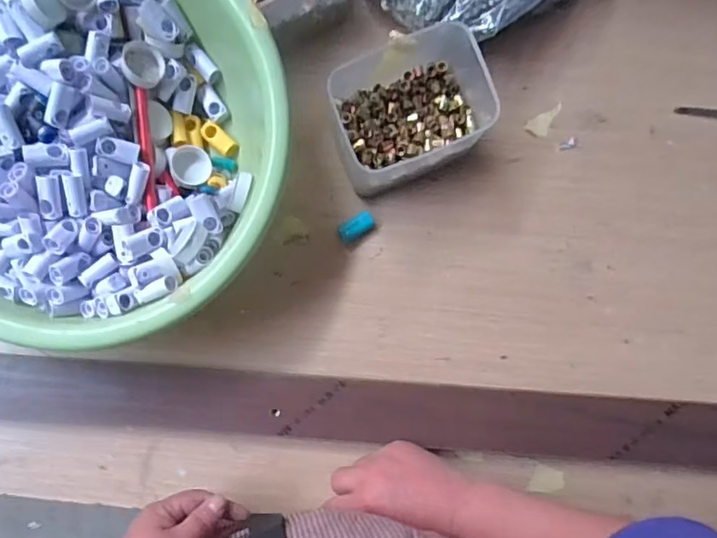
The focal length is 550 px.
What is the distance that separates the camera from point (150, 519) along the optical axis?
0.40m

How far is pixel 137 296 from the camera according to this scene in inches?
17.22

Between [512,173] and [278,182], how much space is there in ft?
0.80

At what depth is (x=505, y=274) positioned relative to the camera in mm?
549

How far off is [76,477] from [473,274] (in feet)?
1.42

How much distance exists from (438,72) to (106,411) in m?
0.44

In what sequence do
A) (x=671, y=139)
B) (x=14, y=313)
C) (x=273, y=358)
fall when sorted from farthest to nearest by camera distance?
(x=671, y=139), (x=273, y=358), (x=14, y=313)

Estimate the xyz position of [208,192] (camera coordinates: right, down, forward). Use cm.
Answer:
(-12.8, -6.2, 46.5)

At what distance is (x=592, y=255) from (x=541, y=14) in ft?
0.76

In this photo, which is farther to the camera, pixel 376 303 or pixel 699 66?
pixel 699 66

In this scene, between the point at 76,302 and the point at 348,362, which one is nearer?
the point at 76,302

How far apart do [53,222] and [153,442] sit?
0.22 metres

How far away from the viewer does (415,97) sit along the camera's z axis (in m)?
0.54

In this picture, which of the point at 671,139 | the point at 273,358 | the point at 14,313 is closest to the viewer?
the point at 14,313

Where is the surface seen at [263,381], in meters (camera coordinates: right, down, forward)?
(-0.093, 0.110, 0.510)

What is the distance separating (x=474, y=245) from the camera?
553 millimetres

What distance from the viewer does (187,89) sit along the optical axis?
0.53m

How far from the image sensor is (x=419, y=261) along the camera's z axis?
0.54 m

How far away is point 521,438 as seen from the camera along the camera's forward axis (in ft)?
1.72

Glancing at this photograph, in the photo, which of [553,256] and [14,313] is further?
[553,256]

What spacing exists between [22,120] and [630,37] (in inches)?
22.48

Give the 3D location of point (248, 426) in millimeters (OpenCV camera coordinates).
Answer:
(-108, 155, 510)

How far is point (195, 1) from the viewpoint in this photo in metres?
0.49
